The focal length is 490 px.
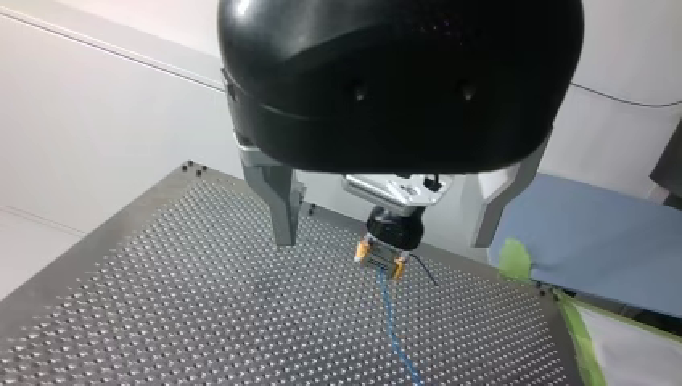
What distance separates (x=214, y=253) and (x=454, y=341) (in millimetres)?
405

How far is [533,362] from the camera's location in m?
0.789

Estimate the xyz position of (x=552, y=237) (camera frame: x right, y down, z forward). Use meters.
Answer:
(0.506, 0.071, 1.204)

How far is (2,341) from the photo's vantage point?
526 millimetres

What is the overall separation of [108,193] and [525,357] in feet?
4.427

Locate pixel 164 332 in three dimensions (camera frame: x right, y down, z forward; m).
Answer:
(-0.225, 0.154, 0.609)

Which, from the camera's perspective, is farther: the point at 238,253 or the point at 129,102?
the point at 129,102

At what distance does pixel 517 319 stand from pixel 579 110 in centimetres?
88.1

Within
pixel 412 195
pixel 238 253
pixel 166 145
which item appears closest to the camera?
pixel 412 195

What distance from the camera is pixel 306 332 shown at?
2.258ft

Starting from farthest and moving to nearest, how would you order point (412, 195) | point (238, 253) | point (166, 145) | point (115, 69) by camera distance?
point (166, 145) → point (115, 69) → point (238, 253) → point (412, 195)

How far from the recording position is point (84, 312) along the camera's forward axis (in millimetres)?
596

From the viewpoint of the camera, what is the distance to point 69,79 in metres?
1.404

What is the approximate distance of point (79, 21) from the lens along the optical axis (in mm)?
1423

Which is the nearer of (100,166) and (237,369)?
(237,369)

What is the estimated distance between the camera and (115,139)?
4.859ft

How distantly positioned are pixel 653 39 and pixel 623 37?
3.41 inches

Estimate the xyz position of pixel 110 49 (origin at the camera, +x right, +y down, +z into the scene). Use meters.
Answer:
(-0.654, -0.441, 1.358)

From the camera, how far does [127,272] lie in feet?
2.227

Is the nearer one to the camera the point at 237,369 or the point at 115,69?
the point at 237,369

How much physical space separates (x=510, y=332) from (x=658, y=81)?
1.050m

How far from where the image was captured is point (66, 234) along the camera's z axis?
1.689 m

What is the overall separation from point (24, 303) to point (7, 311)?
0.83 inches
